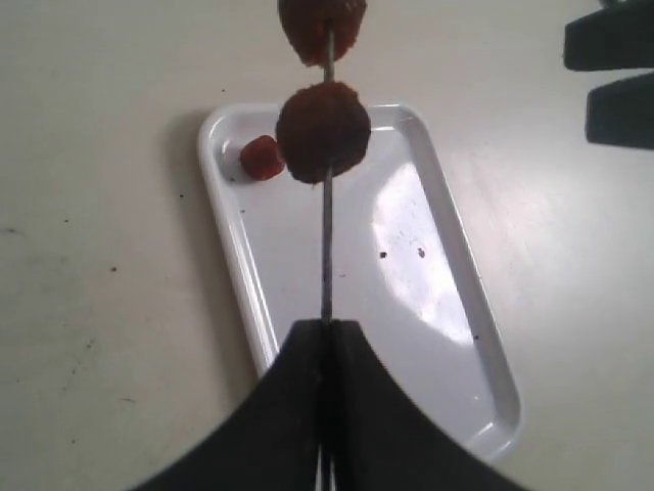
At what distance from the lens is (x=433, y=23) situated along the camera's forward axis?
0.461m

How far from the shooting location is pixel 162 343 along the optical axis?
0.245 m

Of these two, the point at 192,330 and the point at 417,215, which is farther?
the point at 417,215

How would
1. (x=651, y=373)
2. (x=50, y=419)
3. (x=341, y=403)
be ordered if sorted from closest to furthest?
(x=341, y=403) < (x=50, y=419) < (x=651, y=373)

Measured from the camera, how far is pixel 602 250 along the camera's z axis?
20.58 inches

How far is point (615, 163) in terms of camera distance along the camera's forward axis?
1.964ft

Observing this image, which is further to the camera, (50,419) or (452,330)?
(452,330)

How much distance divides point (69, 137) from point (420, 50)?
0.300 metres

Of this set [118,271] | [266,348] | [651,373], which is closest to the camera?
[118,271]

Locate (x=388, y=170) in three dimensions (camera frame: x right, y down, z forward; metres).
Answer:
(0.047, -0.038, 0.370)

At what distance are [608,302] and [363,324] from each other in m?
0.315

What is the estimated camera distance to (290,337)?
105 mm

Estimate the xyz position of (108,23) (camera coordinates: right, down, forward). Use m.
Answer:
(-0.117, -0.108, 0.276)

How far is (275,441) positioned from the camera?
69 mm

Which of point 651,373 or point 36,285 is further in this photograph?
point 651,373

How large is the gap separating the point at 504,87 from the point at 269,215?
31.9cm

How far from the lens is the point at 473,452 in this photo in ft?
1.113

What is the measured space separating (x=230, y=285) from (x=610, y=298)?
41.0 centimetres

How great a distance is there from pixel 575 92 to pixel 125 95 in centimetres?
51.6

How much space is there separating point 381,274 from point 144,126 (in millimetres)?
173

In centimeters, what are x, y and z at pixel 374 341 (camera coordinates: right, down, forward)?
(3.1, 7.5, 31.8)

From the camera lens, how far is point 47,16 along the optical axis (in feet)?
0.845

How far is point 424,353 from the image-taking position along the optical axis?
0.340 m
